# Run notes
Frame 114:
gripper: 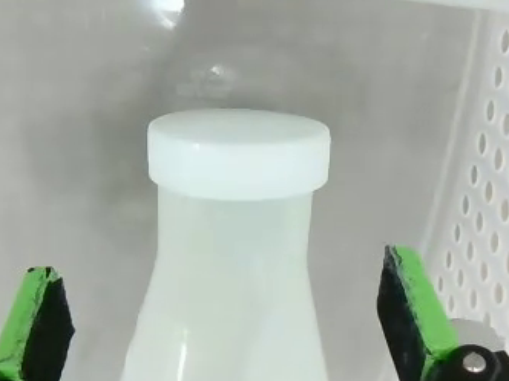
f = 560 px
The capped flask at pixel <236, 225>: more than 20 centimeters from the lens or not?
No.

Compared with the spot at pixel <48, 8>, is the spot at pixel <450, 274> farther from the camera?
Yes.

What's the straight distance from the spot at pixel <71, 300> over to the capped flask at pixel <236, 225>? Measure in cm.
About 11.2 centimeters.

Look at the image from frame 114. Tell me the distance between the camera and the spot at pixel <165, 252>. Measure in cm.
About 15.1 centimeters.

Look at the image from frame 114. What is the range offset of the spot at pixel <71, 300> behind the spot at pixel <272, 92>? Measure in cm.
About 3.8 centimeters.

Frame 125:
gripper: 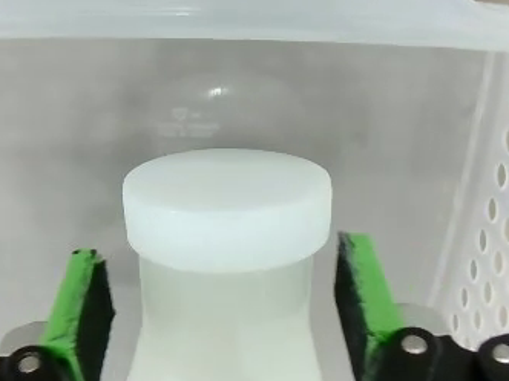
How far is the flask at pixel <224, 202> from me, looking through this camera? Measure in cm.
About 12.1 centimeters.

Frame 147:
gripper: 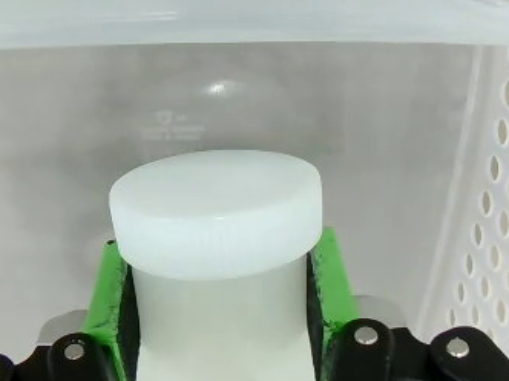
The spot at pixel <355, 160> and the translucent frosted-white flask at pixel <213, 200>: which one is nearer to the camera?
The translucent frosted-white flask at pixel <213, 200>.

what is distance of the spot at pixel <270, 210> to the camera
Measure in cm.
About 12.2 centimeters.

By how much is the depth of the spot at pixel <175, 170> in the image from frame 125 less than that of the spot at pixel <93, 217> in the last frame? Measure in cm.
3.4 centimeters.

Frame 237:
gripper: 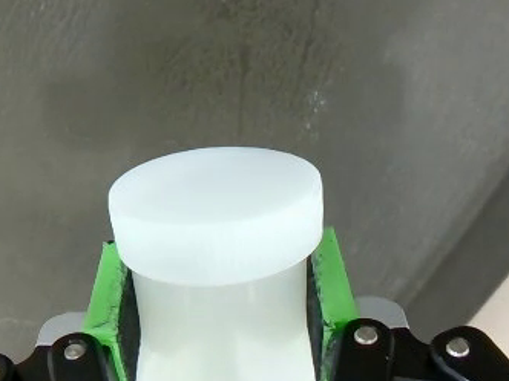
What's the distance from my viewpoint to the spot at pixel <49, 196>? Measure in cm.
About 23.9 centimeters.

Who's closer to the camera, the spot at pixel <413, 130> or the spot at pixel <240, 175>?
The spot at pixel <240, 175>.

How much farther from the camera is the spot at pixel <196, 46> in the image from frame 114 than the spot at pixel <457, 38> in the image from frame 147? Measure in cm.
9.5 centimeters.

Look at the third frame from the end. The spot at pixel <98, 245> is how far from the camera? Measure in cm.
About 17.8 centimeters.

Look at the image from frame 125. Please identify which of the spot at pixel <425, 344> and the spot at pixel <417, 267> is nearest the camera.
The spot at pixel <425, 344>.

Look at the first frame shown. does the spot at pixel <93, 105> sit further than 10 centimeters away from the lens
Yes.

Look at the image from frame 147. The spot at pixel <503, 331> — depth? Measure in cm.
About 15.5 centimeters.

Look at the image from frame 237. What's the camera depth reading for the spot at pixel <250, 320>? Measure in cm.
About 12.4 centimeters.

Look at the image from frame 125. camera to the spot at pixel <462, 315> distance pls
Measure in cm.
About 18.7 centimeters.

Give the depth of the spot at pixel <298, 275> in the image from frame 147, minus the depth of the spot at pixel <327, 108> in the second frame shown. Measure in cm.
-2.6 centimeters.

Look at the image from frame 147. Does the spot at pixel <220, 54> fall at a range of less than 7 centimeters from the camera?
No.

